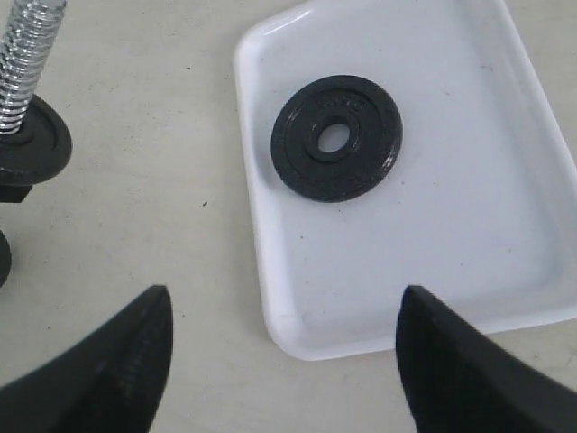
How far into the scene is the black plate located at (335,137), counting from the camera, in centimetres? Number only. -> 31.8
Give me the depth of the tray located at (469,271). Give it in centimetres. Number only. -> 26.1
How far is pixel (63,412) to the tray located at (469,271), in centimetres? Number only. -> 24.0
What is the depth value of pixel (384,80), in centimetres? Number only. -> 32.0
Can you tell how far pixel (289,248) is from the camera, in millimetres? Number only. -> 306
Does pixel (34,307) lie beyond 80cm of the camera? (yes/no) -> no
